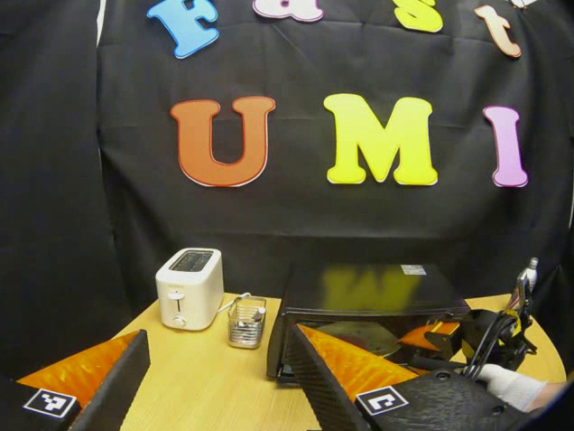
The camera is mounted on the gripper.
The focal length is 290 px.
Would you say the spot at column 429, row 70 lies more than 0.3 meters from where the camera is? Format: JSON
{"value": true}
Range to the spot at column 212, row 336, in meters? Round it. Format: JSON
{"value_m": 0.55}
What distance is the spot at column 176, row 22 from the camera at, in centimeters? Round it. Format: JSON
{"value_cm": 68}
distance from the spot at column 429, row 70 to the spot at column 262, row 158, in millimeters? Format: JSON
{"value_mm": 632}
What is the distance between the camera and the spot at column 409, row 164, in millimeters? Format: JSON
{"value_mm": 755}
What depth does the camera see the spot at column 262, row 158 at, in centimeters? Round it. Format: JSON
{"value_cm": 77}
